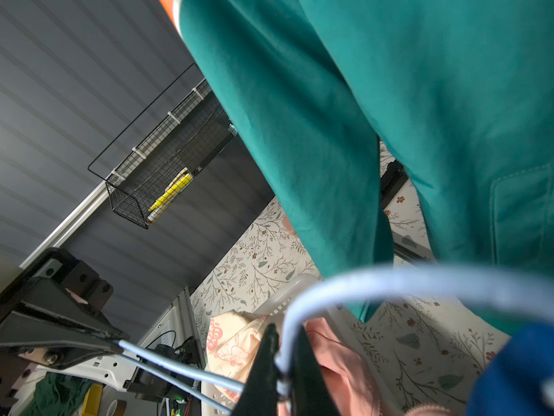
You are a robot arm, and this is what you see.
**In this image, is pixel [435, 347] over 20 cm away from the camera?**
Yes

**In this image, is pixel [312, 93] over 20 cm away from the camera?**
No

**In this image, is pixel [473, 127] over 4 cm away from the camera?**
Yes

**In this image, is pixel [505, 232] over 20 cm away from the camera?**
No

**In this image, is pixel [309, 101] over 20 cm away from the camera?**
No

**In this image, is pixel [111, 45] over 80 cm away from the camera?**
No

